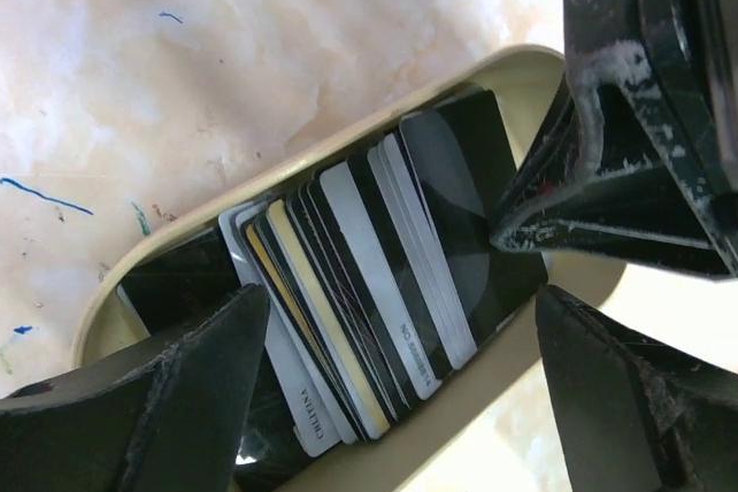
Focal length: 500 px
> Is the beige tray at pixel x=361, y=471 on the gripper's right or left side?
left
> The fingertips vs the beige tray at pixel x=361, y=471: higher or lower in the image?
higher
